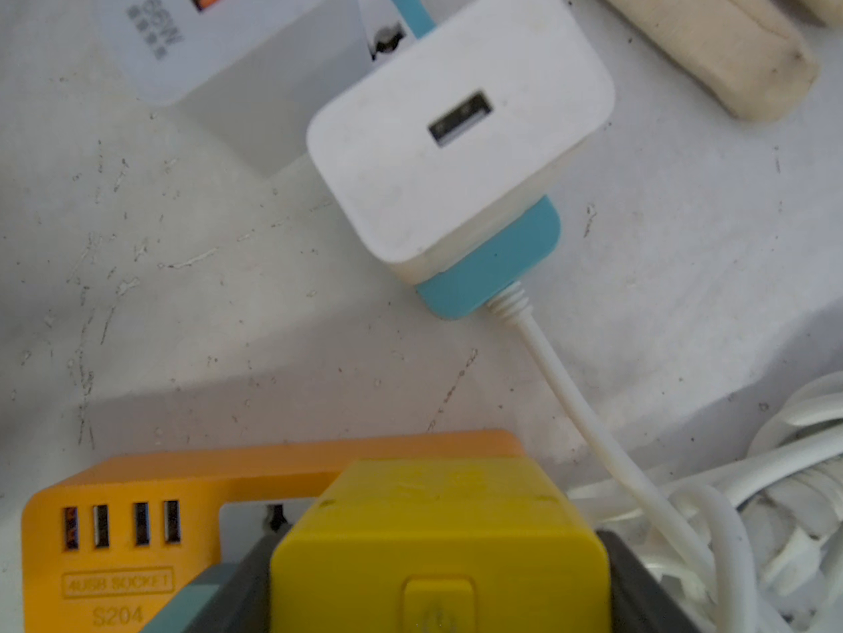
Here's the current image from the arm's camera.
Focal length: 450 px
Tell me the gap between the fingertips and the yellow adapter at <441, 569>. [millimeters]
20 mm
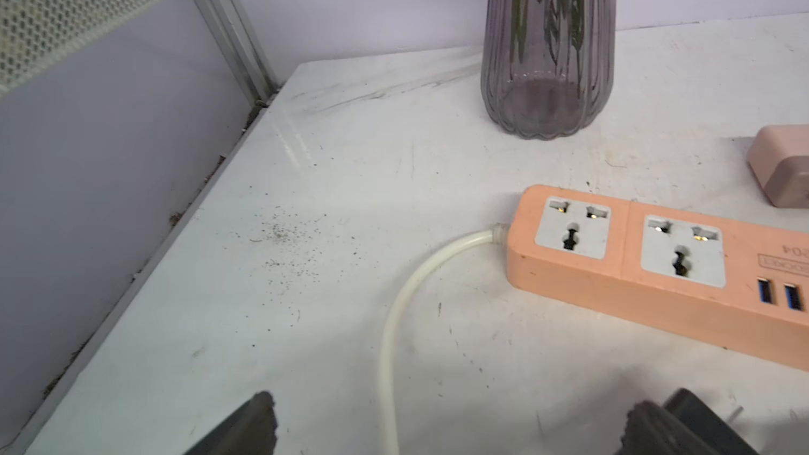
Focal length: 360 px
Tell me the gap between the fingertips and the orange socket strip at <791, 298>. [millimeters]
154 mm
